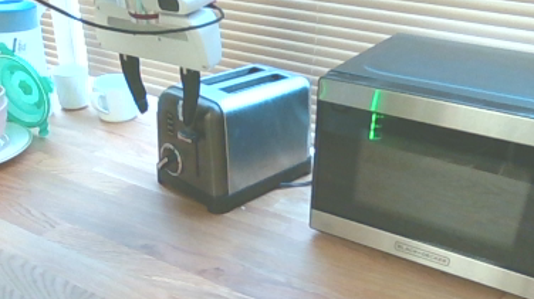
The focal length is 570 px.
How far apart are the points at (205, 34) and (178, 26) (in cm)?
4.4
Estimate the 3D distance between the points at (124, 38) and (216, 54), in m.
0.147
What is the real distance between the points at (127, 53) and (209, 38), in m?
0.157
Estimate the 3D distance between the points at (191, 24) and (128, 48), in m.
0.135
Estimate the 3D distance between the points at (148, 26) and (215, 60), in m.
0.105
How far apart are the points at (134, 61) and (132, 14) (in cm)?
8.7
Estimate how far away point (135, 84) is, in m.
0.845
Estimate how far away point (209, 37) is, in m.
0.727
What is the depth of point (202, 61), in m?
0.743
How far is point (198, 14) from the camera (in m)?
0.714
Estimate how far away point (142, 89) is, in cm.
85.3
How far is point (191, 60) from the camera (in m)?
0.753
